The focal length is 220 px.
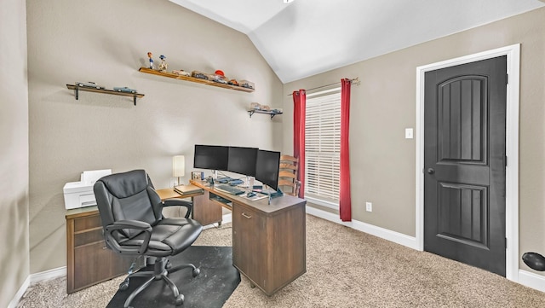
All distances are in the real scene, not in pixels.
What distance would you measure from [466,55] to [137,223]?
3479mm

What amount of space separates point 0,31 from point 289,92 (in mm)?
3529

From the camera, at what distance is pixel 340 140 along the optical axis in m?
3.46

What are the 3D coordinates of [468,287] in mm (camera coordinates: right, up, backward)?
(1747, -1190, -1981)

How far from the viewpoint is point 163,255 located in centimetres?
173

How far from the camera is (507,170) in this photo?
209 centimetres

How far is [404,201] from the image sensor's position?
2799 mm

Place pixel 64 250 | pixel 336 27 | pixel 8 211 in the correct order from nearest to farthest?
pixel 8 211, pixel 64 250, pixel 336 27

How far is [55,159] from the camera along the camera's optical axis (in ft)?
7.36

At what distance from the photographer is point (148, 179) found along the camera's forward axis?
2.33 m

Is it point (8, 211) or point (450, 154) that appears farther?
point (450, 154)

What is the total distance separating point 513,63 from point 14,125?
4.39 metres

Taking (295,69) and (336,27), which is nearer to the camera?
(336,27)

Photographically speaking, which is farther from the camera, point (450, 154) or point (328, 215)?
point (328, 215)

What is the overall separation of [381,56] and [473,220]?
7.16 feet

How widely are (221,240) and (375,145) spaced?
2.45 m

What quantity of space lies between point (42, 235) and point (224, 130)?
235 centimetres

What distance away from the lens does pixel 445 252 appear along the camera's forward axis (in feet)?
8.16

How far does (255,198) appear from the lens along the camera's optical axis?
212cm

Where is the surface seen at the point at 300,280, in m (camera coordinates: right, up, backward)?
(0.26, -1.20, -2.11)

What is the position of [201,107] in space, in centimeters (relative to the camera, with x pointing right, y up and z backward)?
(-106, 68, -331)

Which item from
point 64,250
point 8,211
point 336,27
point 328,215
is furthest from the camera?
point 328,215

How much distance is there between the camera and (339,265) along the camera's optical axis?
2.36 metres
